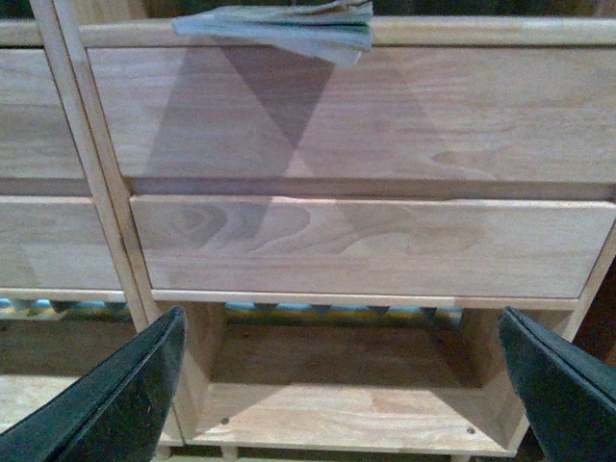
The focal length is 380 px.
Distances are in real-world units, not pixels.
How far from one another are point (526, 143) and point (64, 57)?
0.46 m

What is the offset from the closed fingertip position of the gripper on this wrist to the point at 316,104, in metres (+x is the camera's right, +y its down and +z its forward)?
(0.000, -0.151, 0.273)

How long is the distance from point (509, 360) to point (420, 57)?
0.32 m

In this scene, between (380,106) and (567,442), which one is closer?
(567,442)

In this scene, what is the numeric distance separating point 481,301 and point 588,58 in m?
0.30

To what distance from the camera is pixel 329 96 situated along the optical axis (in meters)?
0.37

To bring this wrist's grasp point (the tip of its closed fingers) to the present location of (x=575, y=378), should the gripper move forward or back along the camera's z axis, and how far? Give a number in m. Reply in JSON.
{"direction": "back", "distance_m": 0.026}

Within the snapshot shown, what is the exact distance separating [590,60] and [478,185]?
14.4 cm

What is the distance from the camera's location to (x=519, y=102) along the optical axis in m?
0.37

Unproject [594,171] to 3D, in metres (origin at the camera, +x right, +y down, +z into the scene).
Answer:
(0.301, -0.067, 0.399)

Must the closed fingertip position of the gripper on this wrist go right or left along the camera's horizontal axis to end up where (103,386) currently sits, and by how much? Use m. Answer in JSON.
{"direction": "left", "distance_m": 0.046}

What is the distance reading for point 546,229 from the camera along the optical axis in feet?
1.45

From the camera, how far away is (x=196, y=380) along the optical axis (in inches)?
29.07

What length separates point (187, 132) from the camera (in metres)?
0.39

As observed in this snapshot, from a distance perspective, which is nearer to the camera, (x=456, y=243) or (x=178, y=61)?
(x=178, y=61)

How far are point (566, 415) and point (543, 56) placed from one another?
1.209ft

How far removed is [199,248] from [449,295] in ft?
1.08

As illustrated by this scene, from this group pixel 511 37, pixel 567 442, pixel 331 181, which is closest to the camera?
pixel 567 442

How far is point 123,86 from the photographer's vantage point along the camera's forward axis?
0.38 meters

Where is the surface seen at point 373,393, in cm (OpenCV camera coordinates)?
(13.6, 32.7, 79.3)

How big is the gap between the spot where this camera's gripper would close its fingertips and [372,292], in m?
0.41

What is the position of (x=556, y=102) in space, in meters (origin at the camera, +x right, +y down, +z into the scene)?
(0.238, -0.128, 0.364)

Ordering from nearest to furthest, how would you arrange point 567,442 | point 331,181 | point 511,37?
point 567,442 < point 511,37 < point 331,181

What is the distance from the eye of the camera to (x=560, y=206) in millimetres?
422

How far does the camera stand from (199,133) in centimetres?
39.4

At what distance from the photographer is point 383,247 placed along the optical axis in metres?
0.47

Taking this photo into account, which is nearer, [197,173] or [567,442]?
[567,442]
